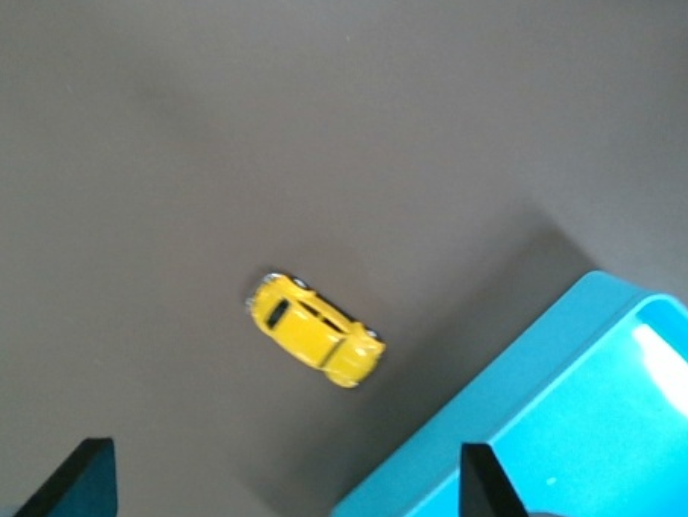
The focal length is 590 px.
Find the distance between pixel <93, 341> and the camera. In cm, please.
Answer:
47.5 centimeters.
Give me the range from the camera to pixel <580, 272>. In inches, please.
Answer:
17.7 inches.
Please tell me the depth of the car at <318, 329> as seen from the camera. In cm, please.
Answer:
43.9 centimeters.
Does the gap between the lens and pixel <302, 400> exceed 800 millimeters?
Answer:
No.
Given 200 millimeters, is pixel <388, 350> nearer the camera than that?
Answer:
No.
